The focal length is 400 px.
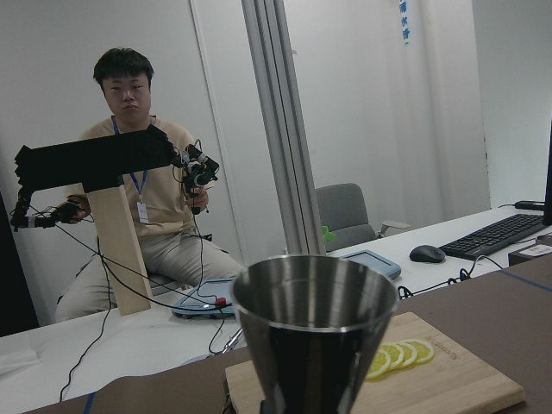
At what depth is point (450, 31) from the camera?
2316mm

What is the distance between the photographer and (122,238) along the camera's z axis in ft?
3.994

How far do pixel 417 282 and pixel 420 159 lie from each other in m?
1.749

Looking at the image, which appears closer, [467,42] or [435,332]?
[435,332]

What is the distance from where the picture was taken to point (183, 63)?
2449mm

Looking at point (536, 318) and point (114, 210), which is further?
point (114, 210)

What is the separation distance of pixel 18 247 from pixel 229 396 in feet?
7.352

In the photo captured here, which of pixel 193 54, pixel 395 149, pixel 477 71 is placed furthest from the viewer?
pixel 395 149

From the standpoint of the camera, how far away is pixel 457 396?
47.4 cm

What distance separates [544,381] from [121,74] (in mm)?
1546

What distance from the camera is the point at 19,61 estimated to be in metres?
2.210

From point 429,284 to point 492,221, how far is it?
60.8 cm

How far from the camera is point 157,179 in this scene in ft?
5.530

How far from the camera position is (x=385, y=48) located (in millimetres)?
2785

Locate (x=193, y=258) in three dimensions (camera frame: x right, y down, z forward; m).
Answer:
(-0.322, 0.191, 1.561)

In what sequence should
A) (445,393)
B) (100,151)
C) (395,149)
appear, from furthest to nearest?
(395,149)
(100,151)
(445,393)

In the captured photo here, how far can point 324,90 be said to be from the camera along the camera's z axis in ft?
8.897

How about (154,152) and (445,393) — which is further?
(154,152)

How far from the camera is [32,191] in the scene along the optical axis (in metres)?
1.164

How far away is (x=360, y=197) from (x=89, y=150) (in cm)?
149.0

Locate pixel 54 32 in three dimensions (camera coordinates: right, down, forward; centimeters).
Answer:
(-124.6, -99.5, 224.4)

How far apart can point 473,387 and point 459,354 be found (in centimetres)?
7.3

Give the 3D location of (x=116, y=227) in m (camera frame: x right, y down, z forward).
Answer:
(-0.482, 0.054, 1.211)
